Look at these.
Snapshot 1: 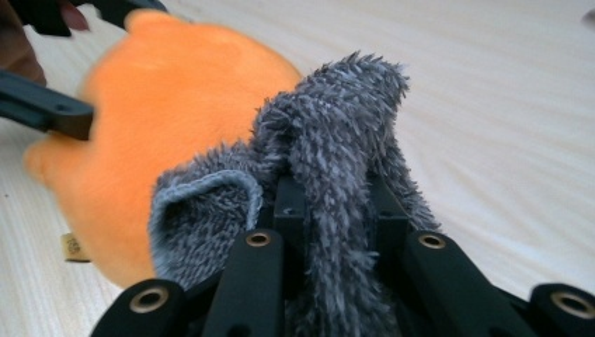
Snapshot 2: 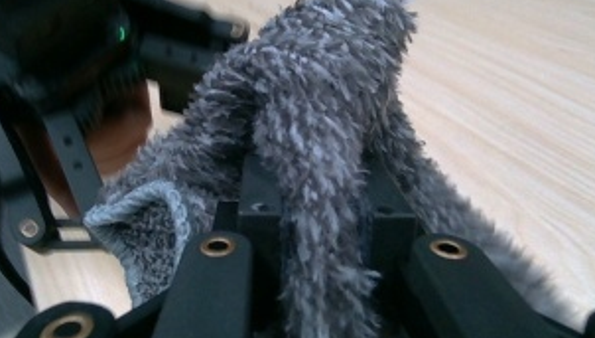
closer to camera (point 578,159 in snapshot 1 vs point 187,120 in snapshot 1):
Point 187,120 in snapshot 1.
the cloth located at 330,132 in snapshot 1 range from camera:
80 mm.
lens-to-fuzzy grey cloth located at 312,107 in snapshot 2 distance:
79 mm.
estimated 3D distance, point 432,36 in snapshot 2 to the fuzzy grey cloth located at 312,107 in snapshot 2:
351 mm.
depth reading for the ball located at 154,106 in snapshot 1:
123 mm.
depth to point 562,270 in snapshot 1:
151 mm.
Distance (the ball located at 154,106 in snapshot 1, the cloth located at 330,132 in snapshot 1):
81 mm.
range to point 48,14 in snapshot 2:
132 mm.
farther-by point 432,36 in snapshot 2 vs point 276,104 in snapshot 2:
312 mm.
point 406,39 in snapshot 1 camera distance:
300 mm.
